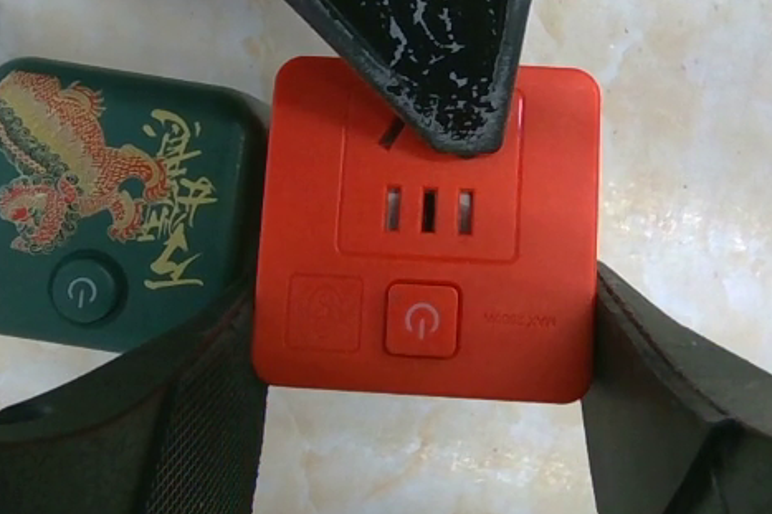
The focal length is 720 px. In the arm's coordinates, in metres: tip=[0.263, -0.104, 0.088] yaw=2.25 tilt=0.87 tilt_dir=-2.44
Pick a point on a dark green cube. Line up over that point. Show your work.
Dark green cube: at (98, 207)
Where the gripper would land: (429, 282)
Gap right in the picture ≈ -0.067 m
Gap up in the picture ≈ 0.016 m
Picture right, in the arm's axes = (cos(yaw), sin(yaw)) = (cos(2.25), sin(2.25)) = (-0.628, 0.778)
Picture up, in the arm's axes = (-sin(yaw), cos(yaw)) = (-0.778, -0.628)
Move = gap right × picture right + gap up × picture up = -0.067 × (-0.628, 0.778) + 0.016 × (-0.778, -0.628) = (0.030, -0.062) m
New position = tip + move = (0.263, -0.104) + (0.030, -0.062) = (0.293, -0.166) m
Distance to move = √(0.030² + (-0.062)²) = 0.069 m
Lined up before the move (within 0.02 m)? 0.069 ≥ 0.02, so no
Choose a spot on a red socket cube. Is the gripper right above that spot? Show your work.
Red socket cube: at (428, 228)
Where the gripper would land: (429, 282)
Gap right in the picture ≈ 0.000 m
Gap up in the picture ≈ 0.013 m
Picture right, in the arm's axes = (cos(yaw), sin(yaw)) = (cos(2.25), sin(2.25)) = (-0.628, 0.778)
Picture up, in the arm's axes = (-sin(yaw), cos(yaw)) = (-0.778, -0.628)
Move = gap right × picture right + gap up × picture up = 0.000 × (-0.628, 0.778) + 0.013 × (-0.778, -0.628) = (-0.010, -0.008) m
New position = tip + move = (0.263, -0.104) + (-0.010, -0.008) = (0.253, -0.112) m
Distance to move = √((-0.010)² + (-0.008)²) = 0.013 m
Lined up (within 0.02 m)? 0.013 < 0.02, so yes
